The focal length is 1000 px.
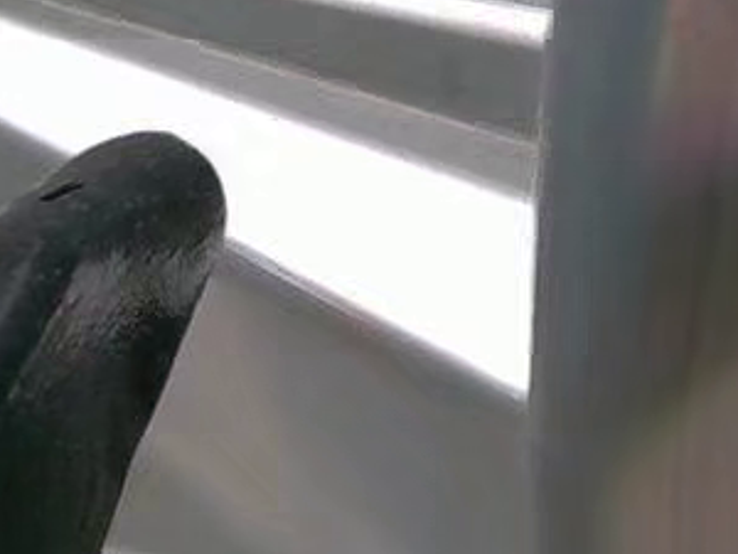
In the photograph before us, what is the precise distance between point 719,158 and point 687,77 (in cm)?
1.0

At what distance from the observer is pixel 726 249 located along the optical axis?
0.306ft

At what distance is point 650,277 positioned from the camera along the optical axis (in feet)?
0.29

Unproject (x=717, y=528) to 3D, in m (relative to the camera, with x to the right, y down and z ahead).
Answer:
(0.039, 0.028, 0.112)

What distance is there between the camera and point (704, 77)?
8.2 cm

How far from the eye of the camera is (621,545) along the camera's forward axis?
4.06 inches

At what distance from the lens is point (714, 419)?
102 mm

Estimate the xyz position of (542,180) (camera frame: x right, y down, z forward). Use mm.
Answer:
(15, -8, 85)

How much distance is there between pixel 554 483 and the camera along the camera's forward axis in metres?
0.10

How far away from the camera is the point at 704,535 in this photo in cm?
11.1

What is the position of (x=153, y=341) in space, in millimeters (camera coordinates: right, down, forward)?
(-19, 5, 92)

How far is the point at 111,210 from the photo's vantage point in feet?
0.27

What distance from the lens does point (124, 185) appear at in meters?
0.09
